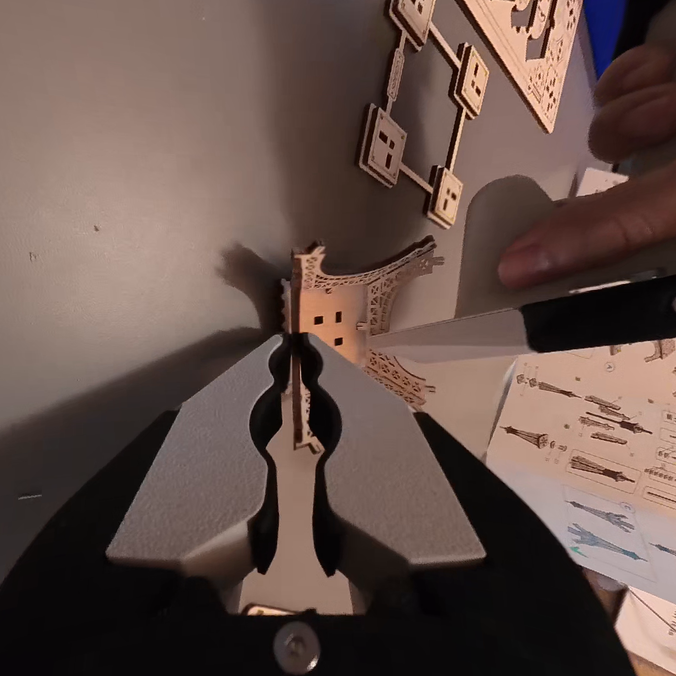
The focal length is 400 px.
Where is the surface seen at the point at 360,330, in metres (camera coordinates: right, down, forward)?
(0.008, -0.002, 0.170)

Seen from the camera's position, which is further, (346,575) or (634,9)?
(634,9)

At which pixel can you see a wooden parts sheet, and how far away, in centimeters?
[513,2], 24.6 centimeters

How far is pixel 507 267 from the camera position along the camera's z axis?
135 mm

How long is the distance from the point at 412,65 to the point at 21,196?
6.77 inches

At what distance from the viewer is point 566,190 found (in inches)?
14.84

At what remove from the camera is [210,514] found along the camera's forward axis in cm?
6.6

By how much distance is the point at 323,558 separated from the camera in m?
0.076

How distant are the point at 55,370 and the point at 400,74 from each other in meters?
0.177

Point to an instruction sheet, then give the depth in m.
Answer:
(640,462), 0.328 m

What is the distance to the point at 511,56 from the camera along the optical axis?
25.4 centimetres

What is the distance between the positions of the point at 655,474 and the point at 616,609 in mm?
108

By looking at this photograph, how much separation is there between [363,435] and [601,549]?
282mm

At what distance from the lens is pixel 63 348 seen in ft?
0.326

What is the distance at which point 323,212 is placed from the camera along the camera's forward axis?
0.541 ft

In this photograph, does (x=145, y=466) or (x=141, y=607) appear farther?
(x=145, y=466)

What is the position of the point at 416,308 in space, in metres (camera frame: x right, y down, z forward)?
(0.042, -0.015, 0.229)

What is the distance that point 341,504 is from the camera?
0.231 feet

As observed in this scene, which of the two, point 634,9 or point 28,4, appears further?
point 634,9
